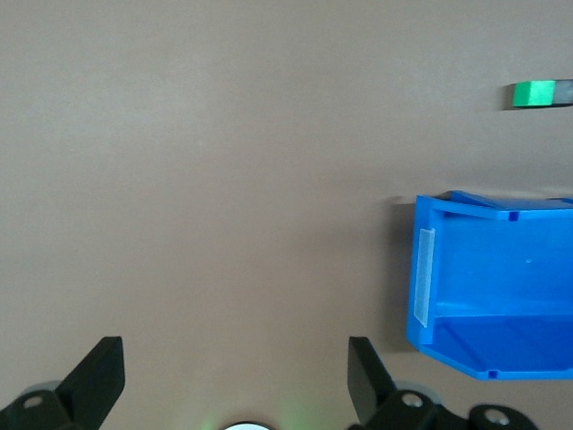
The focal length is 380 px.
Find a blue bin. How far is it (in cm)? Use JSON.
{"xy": [490, 302], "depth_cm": 65.6}
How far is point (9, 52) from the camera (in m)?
0.581
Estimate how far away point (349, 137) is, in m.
0.602
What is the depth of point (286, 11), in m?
0.563
